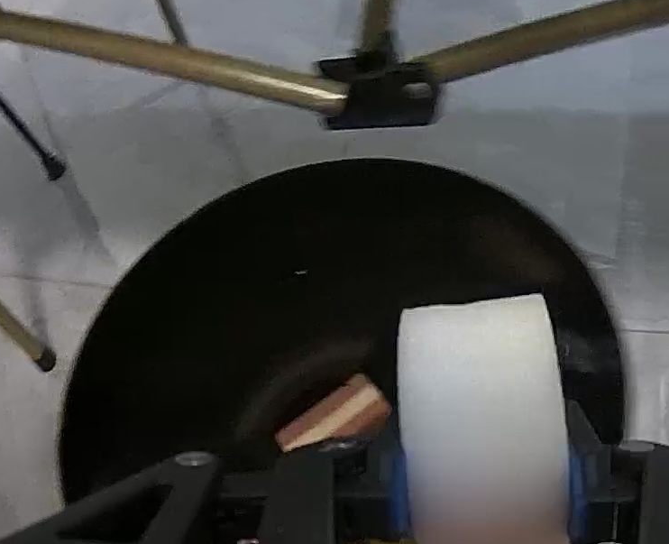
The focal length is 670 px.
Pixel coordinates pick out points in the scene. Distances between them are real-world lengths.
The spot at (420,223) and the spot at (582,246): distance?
Around 0.302 meters
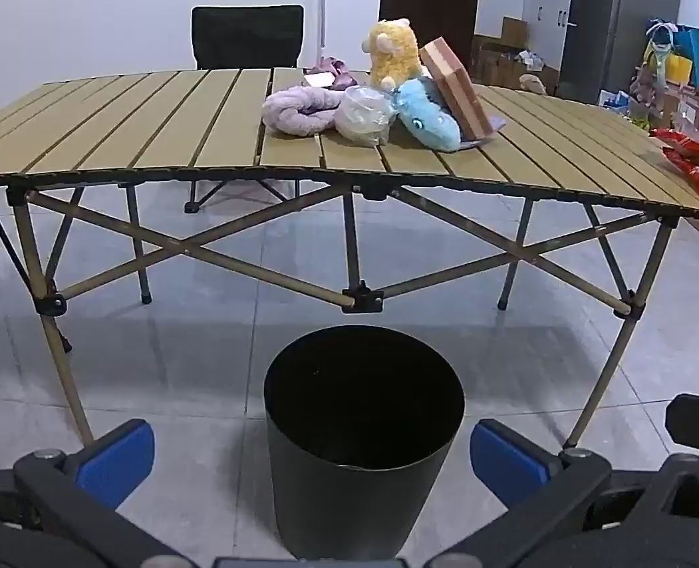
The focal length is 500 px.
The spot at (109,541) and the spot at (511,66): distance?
Around 4.009 meters
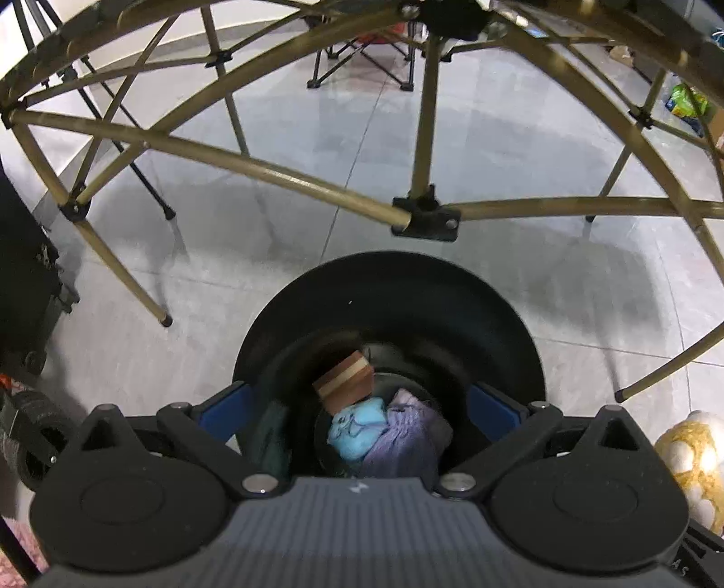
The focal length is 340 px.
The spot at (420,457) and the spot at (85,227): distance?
Around 0.499 meters
